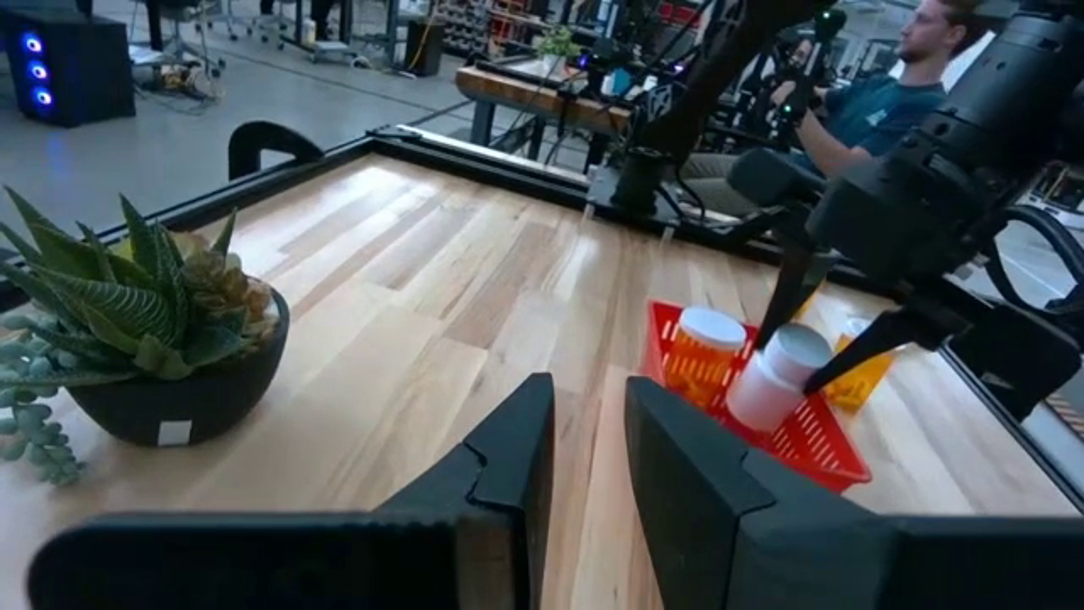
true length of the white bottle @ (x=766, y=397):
7.1 cm
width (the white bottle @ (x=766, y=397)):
3.6 cm
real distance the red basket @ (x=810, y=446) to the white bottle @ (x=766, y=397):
4.1 cm
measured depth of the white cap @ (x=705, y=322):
36.6 cm
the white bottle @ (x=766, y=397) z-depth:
33.4 cm
